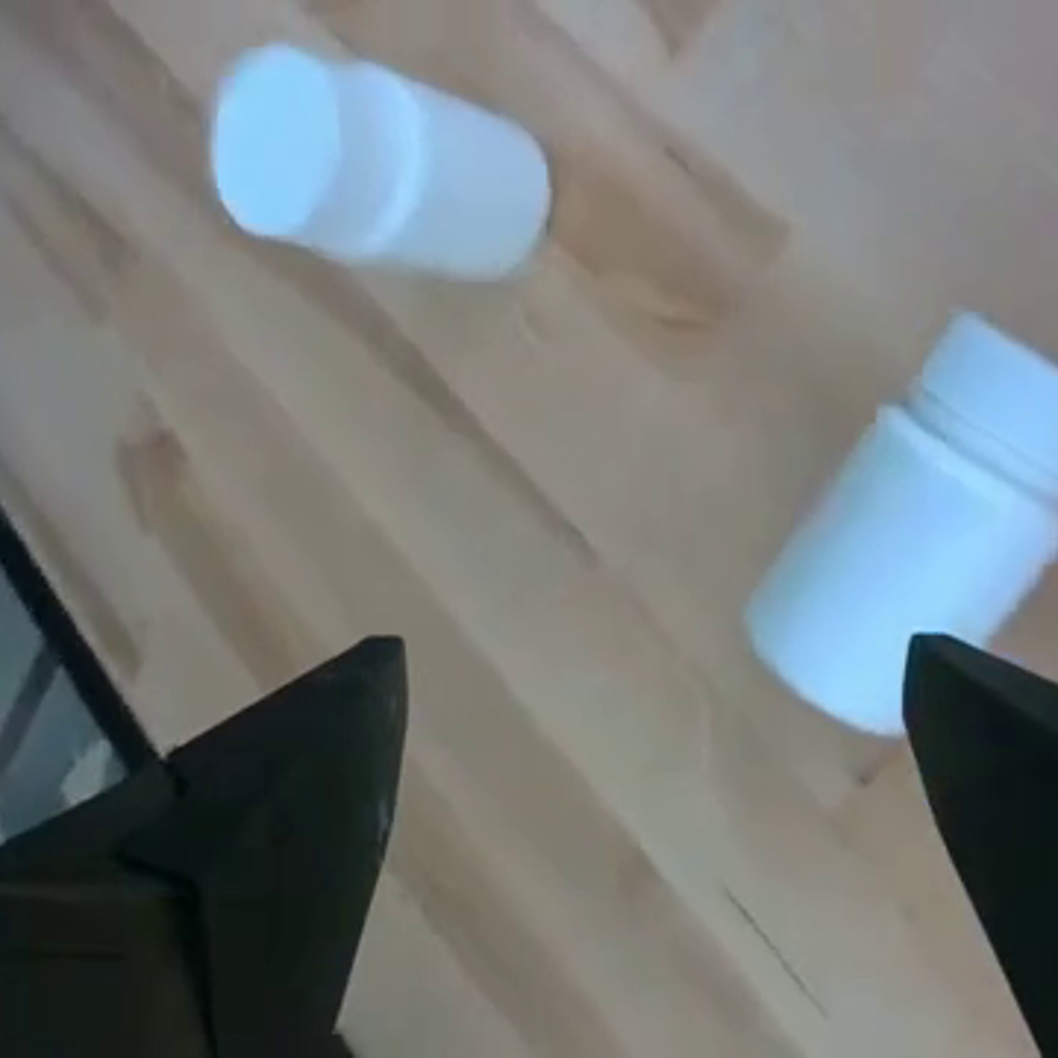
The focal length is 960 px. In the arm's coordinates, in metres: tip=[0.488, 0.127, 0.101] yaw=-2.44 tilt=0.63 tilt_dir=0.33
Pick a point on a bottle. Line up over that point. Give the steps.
Bottle: pixel (930, 539)
Spot straight below the gripper: (872, 585)
Offset right in the image ≈ 0.009 m
Offset up in the image ≈ 0.009 m
Image right, in the arm's axes = (cos(yaw), sin(yaw)) = (cos(-2.44), sin(-2.44)) = (-0.764, -0.645)
Image up, in the arm's axes = (-sin(yaw), cos(yaw)) = (0.645, -0.764)
Move = offset right · image right + offset up · image up = 0.009 · (-0.764, -0.645) + 0.009 · (0.645, -0.764) = (-0.001, -0.013) m
Target = tip + move = (0.488, 0.127) + (-0.001, -0.013) = (0.487, 0.114) m
Length of the move = √((-0.001)² + (-0.013)²) = 0.013 m
Lined up before moving (within 0.02 m)? 0.013 < 0.02, so yes
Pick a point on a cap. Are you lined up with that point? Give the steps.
Cap: pixel (1000, 401)
Spot straight below the gripper: (872, 585)
Offset right in the image ≈ 0.018 m
Offset up in the image ≈ 0.032 m
Image right, in the arm's axes = (cos(yaw), sin(yaw)) = (cos(-2.44), sin(-2.44)) = (-0.764, -0.645)
Image up, in the arm's axes = (-sin(yaw), cos(yaw)) = (0.645, -0.764)
Move = offset right · image right + offset up · image up = 0.018 · (-0.764, -0.645) + 0.032 · (0.645, -0.764) = (0.007, -0.036) m
Target = tip + move = (0.488, 0.127) + (0.007, -0.036) = (0.495, 0.091) m
Length of the move = √(0.007² + (-0.036)²) = 0.037 m
Lined up (within 0.02 m)? 0.037 ≥ 0.02, so no
